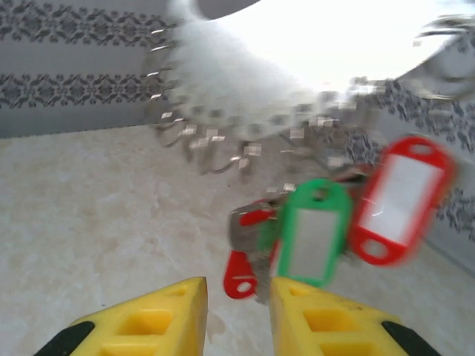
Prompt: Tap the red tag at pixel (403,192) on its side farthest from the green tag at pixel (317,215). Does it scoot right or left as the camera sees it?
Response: Left.

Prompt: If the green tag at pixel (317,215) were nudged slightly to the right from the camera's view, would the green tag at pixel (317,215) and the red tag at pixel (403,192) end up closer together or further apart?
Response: Closer together.

